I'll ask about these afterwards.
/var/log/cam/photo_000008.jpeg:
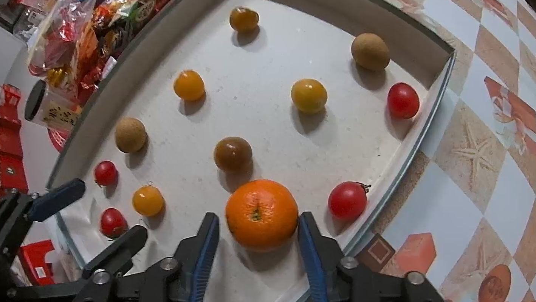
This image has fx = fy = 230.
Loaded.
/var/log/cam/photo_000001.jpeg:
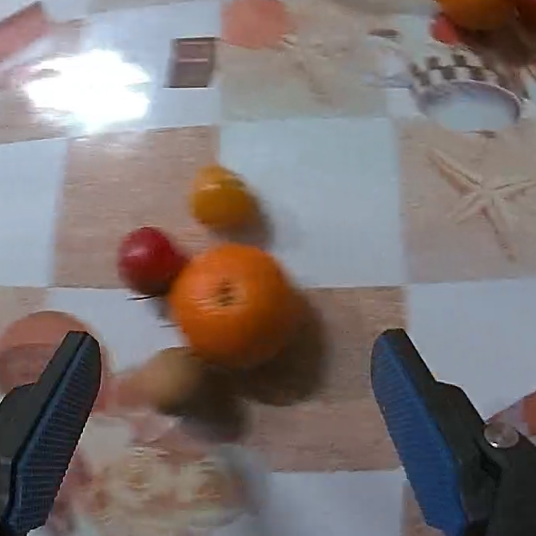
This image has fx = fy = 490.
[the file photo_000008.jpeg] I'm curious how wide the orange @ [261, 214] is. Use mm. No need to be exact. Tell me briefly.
roughly 37 mm
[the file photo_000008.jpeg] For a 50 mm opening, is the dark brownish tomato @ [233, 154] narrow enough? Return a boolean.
true
